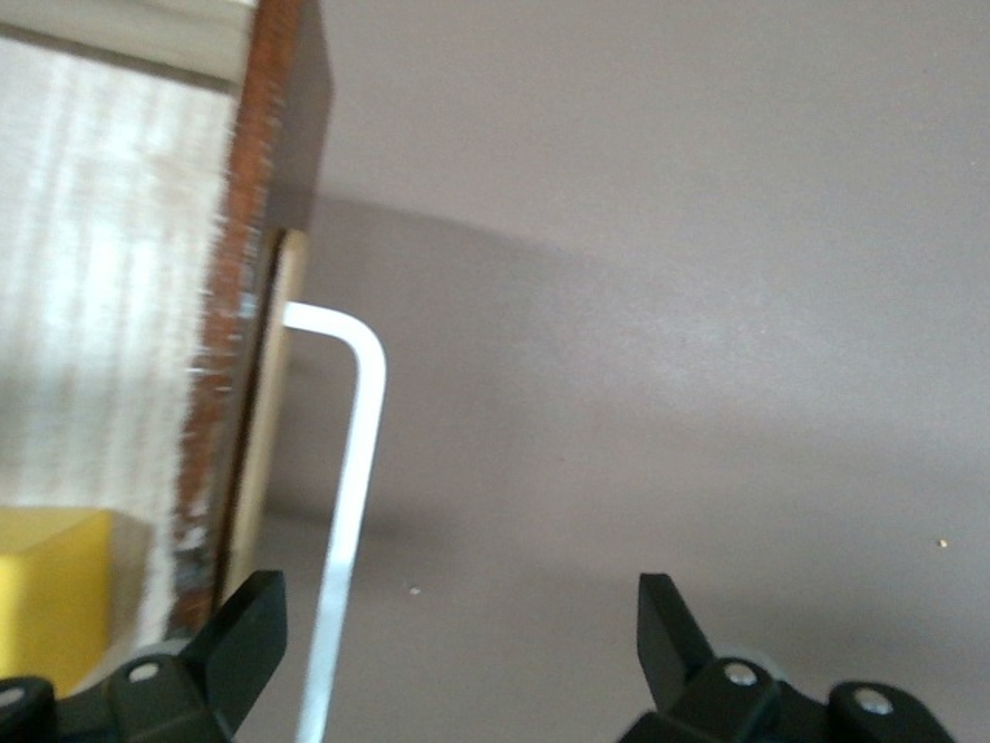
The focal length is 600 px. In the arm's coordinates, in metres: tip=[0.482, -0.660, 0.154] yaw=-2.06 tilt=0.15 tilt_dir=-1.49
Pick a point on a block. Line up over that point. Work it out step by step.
Block: at (47, 596)
Where the gripper would land: (443, 492)
Offset right in the picture ≈ -0.113 m
Offset up in the picture ≈ 0.004 m
Picture right, in the arm's axes = (cos(yaw), sin(yaw)) = (cos(-2.06), sin(-2.06)) = (-0.470, -0.883)
Picture up, in the arm's axes = (-sin(yaw), cos(yaw)) = (0.883, -0.470)
Move = offset right × picture right + offset up × picture up = -0.113 × (-0.470, -0.883) + 0.004 × (0.883, -0.470) = (0.057, 0.098) m
Goal = tip + move = (0.482, -0.660) + (0.057, 0.098) = (0.539, -0.562) m
Distance to move = √(0.057² + 0.098²) = 0.113 m
Lined up already (within 0.02 m)? 0.113 ≥ 0.02, so no
